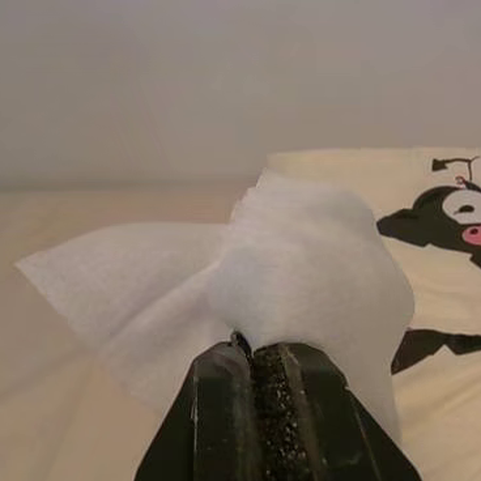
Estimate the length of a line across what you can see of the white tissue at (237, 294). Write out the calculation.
True span ≈ 10.6 cm
Edge pixels: (27, 274), (412, 311)
Apparent span = √((412 − 27)² + (311 − 274)²) = 387 px
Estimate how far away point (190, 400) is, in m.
0.07
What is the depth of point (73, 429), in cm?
54.9
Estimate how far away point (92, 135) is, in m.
0.88
